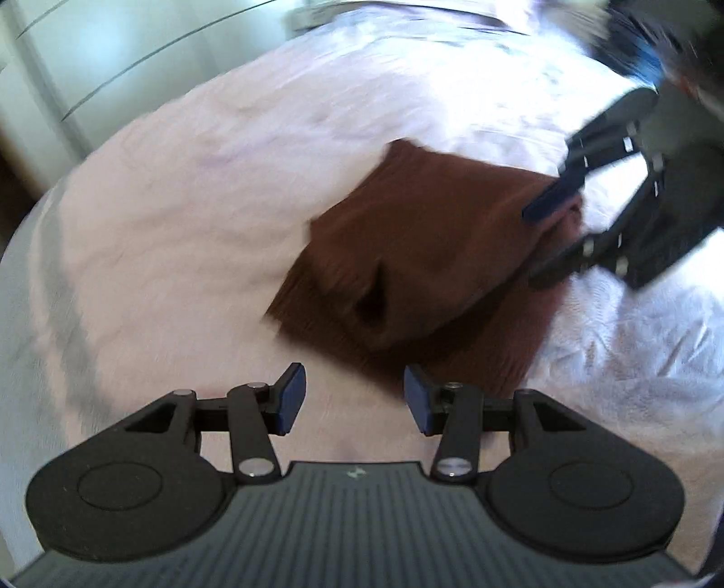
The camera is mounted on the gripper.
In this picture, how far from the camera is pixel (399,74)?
It's about 60.9 centimetres away.
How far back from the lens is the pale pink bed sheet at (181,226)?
Around 41.6 centimetres.
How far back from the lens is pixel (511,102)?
47.6 centimetres.
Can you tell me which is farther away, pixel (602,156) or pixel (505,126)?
Pixel (505,126) is further.
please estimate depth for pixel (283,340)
About 28.0 centimetres from the camera.
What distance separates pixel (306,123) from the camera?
About 52.7 centimetres.
